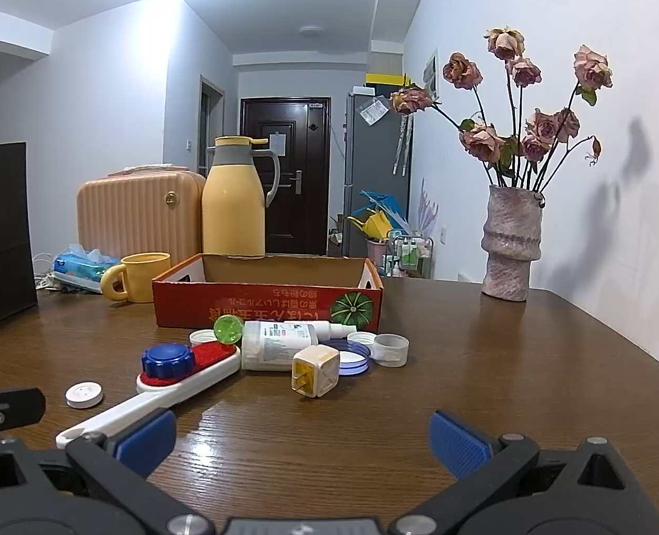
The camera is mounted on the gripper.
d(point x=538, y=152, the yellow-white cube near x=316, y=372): 58.6 centimeters
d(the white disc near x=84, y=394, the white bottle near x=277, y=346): 21.2 centimeters
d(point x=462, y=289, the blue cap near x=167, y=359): 67.1 centimeters
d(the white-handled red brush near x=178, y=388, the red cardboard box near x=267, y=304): 20.9 centimeters
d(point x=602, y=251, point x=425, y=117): 219.5 centimeters
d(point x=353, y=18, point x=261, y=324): 389.4 centimeters
